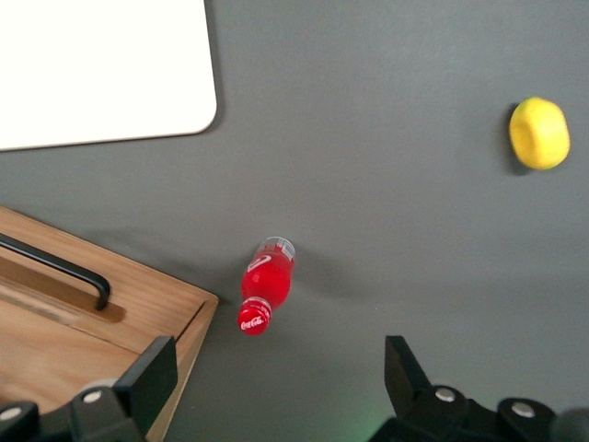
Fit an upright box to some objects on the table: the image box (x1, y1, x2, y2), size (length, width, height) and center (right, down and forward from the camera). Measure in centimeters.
1. red Coca-Cola bottle: [237, 237, 295, 335]; [4.7, 4.1, 18.9]; [-2.6, 5.5, 39.6] cm
2. yellow lemon: [509, 97, 571, 169]; [8.4, 4.6, 5.0]; [29.0, -10.6, 42.2] cm

